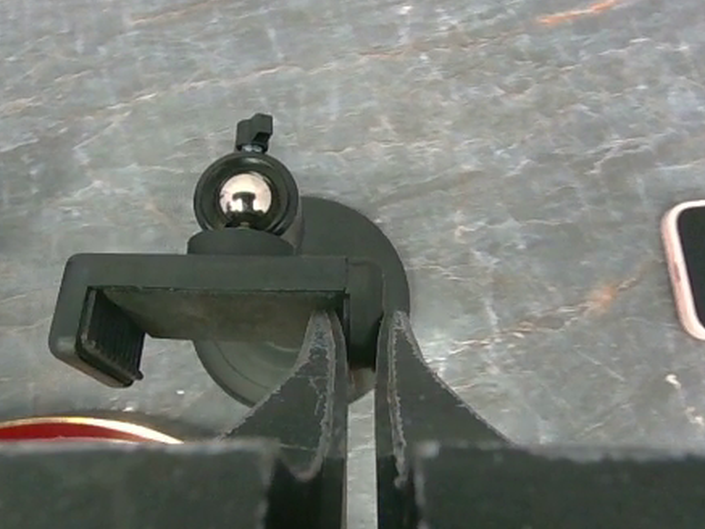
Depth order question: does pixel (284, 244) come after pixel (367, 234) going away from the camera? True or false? False.
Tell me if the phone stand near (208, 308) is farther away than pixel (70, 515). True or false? True.
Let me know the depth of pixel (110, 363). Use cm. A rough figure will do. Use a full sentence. The distance from the camera to pixel (110, 363) comes out to 15 centimeters.
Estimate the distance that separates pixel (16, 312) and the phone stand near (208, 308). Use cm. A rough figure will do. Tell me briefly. Pixel (16, 312) and the phone stand near (208, 308) are 23 centimeters apart.
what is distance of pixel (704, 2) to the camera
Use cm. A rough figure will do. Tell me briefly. Pixel (704, 2) has a depth from the camera of 37 centimeters.
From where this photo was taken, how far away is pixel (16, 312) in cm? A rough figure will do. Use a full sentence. In this image, the depth of pixel (16, 312) is roughly 33 centimeters.
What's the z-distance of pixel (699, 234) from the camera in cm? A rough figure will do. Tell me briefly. The image puts pixel (699, 234) at a depth of 34 centimeters.
